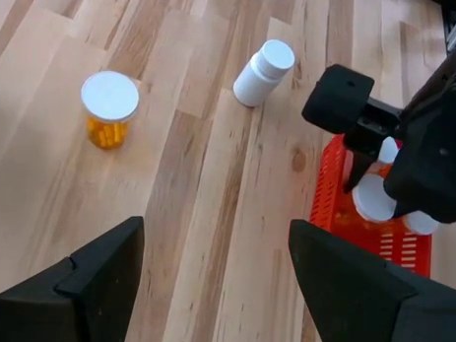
Not the length, the width: how wide is the pill bottle at (109, 97), in centimeters?
Answer: Roughly 3.8 centimetres
The pill bottle at (109, 97) is how far from the camera, in centimeters?
Answer: Roughly 25.3 centimetres
